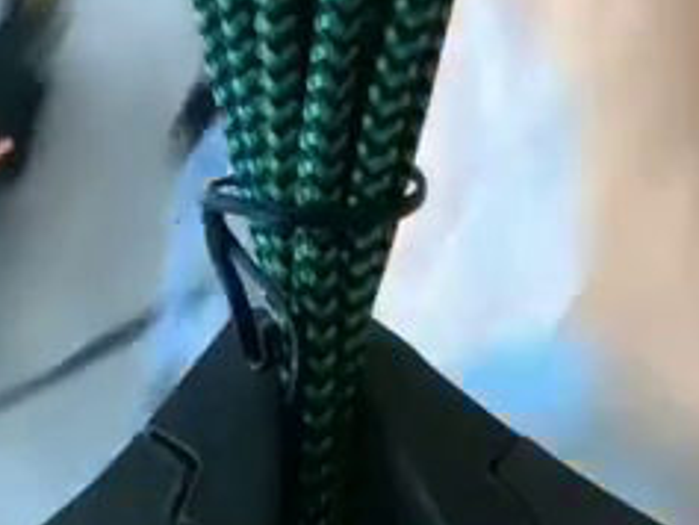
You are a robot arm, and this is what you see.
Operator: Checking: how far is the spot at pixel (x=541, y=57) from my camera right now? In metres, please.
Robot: 0.483 metres
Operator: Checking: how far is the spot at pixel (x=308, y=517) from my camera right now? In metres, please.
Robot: 0.086 metres
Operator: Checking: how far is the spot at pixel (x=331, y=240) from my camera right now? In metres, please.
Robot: 0.081 metres
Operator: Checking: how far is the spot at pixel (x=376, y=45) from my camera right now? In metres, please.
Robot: 0.075 metres
